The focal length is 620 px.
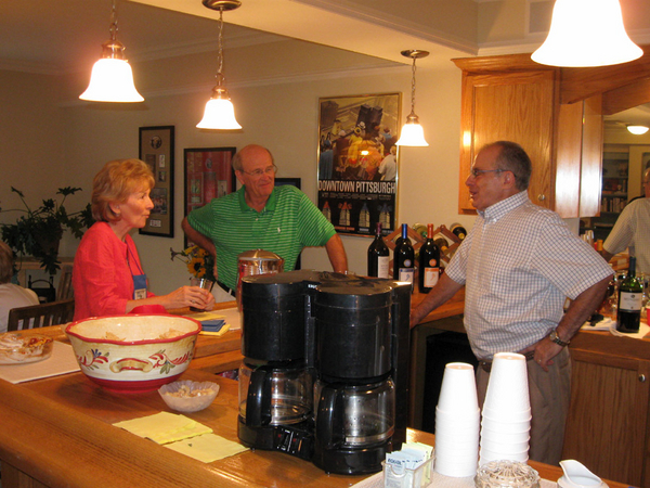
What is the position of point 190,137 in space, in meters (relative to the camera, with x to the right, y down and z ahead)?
(-1.31, -1.03, 5.96)

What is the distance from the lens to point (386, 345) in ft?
4.02

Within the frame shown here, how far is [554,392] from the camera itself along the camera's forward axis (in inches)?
98.0

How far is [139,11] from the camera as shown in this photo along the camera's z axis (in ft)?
15.8

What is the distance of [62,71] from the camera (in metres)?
7.27

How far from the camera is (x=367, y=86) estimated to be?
468 centimetres

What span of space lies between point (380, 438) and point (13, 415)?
0.94 meters

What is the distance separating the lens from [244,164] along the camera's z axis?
3.29 meters

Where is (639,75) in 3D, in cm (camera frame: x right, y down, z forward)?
(179, -96, 350)

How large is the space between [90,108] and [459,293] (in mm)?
5200

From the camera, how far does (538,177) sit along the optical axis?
12.4ft

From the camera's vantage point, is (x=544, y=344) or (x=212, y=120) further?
(x=212, y=120)

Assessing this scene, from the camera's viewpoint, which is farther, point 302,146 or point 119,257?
point 302,146

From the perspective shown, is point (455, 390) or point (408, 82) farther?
point (408, 82)

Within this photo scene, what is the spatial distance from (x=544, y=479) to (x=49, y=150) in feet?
24.2

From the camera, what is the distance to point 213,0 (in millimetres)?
2762

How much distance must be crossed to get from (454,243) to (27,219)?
499cm

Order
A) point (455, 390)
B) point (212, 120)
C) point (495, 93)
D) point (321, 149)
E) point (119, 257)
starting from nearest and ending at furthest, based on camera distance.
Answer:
point (455, 390) → point (119, 257) → point (212, 120) → point (495, 93) → point (321, 149)

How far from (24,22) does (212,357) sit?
440 centimetres

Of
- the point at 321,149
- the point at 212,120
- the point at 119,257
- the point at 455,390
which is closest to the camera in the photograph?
the point at 455,390

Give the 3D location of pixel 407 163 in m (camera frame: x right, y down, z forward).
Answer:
(0.61, -0.60, 4.54)

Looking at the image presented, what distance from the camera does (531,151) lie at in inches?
149

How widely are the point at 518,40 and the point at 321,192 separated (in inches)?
74.0
